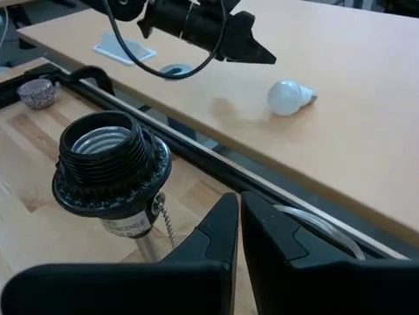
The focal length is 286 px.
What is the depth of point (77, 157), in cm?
11.4
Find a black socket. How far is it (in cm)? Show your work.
Position in the image: (114, 164)
Endpoints: (58, 161), (165, 182)
Apparent size = sqrt((165 - 58)^2 + (182 - 161)^2) = 109 px
Real size ≈ 4.8 cm
Distance = focal length * real size / apparent size = 286 * 4.8 / 109 = 12.6 cm
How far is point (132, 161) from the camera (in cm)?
12.0
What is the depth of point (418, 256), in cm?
31.8
